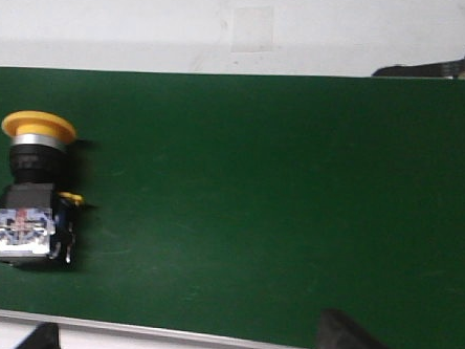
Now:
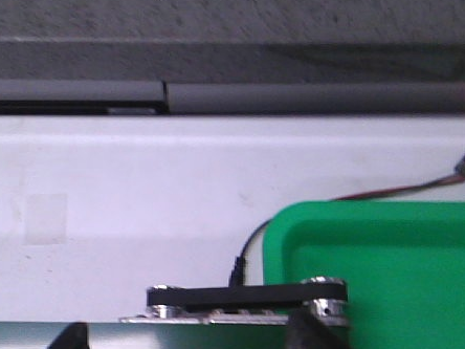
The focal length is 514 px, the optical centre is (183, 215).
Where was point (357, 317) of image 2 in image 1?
out of view
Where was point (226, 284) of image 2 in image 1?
hidden
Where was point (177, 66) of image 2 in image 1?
out of view
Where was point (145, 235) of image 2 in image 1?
[355, 44]
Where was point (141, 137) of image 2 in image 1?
out of view
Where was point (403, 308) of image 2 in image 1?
out of view
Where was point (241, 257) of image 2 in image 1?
out of view
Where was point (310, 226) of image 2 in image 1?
out of view
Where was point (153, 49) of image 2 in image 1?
out of view
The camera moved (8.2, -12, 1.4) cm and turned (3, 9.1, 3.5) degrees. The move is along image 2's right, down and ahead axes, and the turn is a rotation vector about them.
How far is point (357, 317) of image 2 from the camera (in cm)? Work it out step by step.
Same point in image 1: out of view, so can't triangulate
Depth by eye ≈ 34.7 cm
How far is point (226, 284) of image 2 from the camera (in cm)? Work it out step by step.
Same point in image 1: hidden, so can't triangulate
Depth by eye ≈ 35.5 cm
